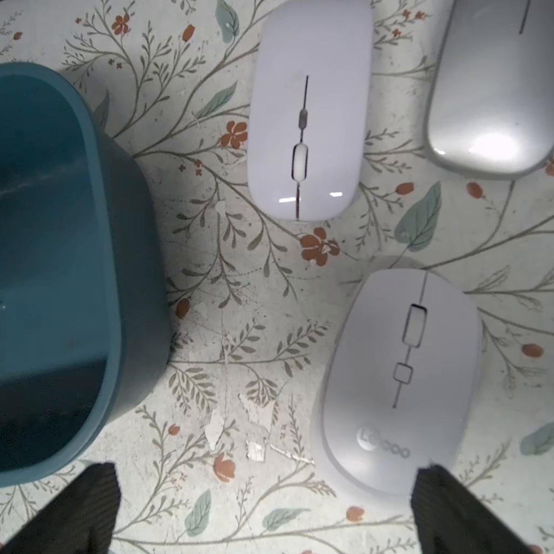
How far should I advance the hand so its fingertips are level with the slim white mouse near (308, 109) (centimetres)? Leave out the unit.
12.5

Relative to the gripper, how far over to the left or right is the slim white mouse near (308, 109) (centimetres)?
1.7 right

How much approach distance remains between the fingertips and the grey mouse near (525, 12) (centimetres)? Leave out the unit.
12.2

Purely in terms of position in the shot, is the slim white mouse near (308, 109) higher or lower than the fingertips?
higher

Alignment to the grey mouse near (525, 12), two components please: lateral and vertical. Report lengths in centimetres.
10.7 right and 11.2 up

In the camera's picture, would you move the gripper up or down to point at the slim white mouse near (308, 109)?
up

